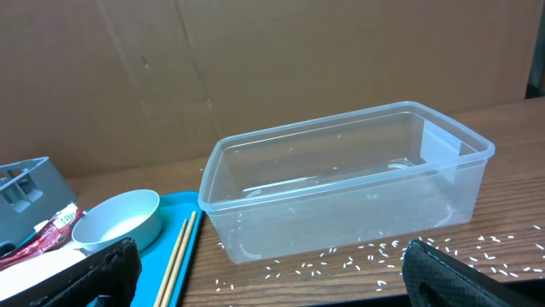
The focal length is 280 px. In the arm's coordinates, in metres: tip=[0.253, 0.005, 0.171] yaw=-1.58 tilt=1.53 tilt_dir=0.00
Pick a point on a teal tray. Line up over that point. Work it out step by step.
Teal tray: pixel (179, 204)
Going straight down, the gripper lands: below the image
Offset right in the image ≈ -0.200 m
Offset up in the image ≈ 0.319 m
Image right, in the arm's axes = (cos(yaw), sin(yaw)) = (cos(-1.58), sin(-1.58)) = (-0.009, -1.000)
Image up, in the arm's axes = (-sin(yaw), cos(yaw)) = (1.000, -0.009)
Move = offset right × image right + offset up × image up = -0.200 × (-0.009, -1.000) + 0.319 × (1.000, -0.009) = (0.321, 0.197) m
Goal = tip + move = (0.253, 0.005) + (0.321, 0.197) = (0.574, 0.202) m
Length of the move = √(0.321² + 0.197²) = 0.377 m
Lined up already (within 0.02 m)? 0.377 ≥ 0.02, so no
